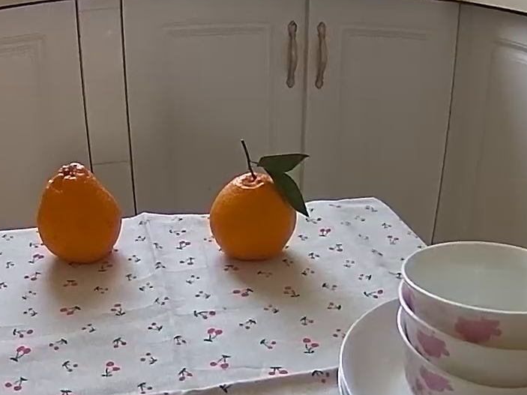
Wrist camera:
Is the orange at pixel <77, 211> less than 40 millimeters wide? Return a boolean. false
Horizontally in the image, is the orange at pixel <77, 211> on the left or the right of the white bowl at pixel <498, 295>? left
Destination is the orange at pixel <77, 211>. Moving the white bowl at pixel <498, 295> there: closer to the camera or farther from the camera? farther
To head to the orange at pixel <77, 211>, should the white plate at pixel <377, 390> move down or up in the image? up
Which direction must the white plate at pixel <377, 390> be moved, horizontally, to be centred in the photograph? left
Which way does the white plate at pixel <377, 390> have to go in the picture to reach the white bowl at pixel <498, 295>? Up or down? up
